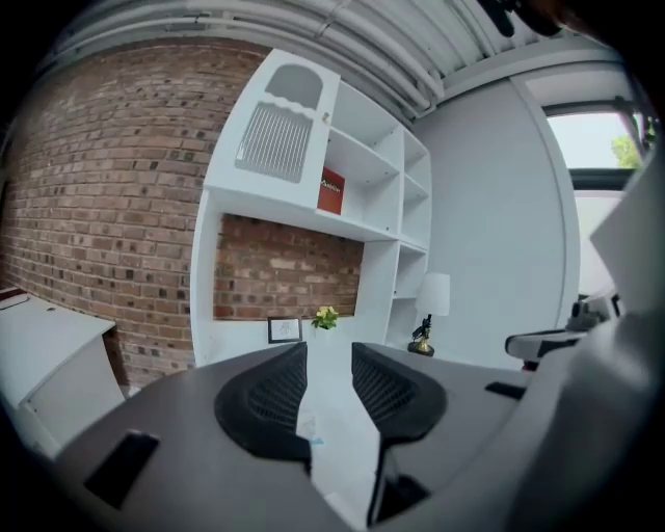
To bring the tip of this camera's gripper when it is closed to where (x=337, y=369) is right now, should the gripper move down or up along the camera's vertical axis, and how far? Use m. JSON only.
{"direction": "down", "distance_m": 0.319}

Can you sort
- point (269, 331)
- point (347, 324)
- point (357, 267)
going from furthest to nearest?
1. point (357, 267)
2. point (347, 324)
3. point (269, 331)

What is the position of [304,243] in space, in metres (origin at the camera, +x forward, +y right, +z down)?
(0.770, -0.133, -0.109)

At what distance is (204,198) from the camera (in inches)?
11.87

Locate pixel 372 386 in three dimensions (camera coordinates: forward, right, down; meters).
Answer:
(0.082, 0.025, 0.075)

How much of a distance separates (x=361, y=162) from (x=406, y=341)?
3.054ft

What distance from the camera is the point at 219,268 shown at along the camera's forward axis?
58.6cm

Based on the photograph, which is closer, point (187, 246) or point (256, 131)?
point (256, 131)

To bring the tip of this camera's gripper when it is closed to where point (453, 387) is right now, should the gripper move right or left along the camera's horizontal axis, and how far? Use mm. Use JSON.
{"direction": "right", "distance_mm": 37}

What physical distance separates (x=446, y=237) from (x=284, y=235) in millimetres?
1131

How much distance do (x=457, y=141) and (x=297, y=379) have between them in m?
1.75

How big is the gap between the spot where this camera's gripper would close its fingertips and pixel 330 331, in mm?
656

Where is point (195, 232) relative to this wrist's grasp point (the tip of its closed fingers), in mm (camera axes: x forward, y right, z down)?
(191, -331, -133)

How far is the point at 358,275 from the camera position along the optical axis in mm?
961

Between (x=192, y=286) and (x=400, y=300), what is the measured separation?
3.273 feet

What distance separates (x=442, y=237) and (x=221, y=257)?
1404mm

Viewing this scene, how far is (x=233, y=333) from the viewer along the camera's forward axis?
55.3cm

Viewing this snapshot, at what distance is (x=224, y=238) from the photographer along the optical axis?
0.59 meters

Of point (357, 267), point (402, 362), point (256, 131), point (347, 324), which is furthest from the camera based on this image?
point (357, 267)

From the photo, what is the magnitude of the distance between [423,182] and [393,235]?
0.53 m

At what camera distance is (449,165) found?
980 millimetres

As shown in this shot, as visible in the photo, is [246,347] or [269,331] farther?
[269,331]

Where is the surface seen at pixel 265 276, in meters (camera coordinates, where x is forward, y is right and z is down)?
(0.688, -0.304, 0.052)

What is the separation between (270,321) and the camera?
2.052 feet

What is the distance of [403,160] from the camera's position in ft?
2.16

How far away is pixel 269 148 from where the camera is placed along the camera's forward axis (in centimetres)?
35.2
